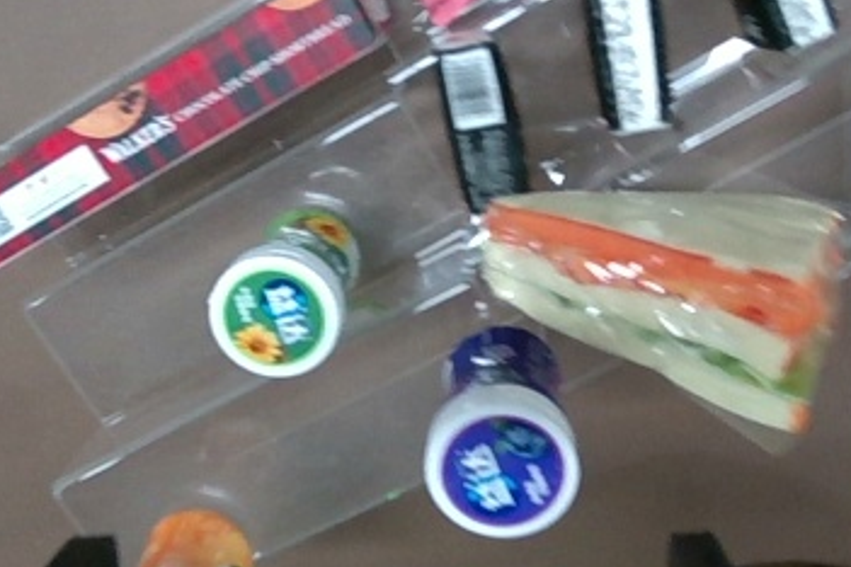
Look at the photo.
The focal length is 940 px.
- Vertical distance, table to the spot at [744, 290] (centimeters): 24.1
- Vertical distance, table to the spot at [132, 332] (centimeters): 1.6
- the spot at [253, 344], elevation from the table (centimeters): 16.9
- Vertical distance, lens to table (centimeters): 53.5
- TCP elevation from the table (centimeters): 39.9
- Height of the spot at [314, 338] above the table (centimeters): 16.9
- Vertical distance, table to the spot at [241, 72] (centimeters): 11.1
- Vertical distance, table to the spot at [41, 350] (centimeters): 0.0
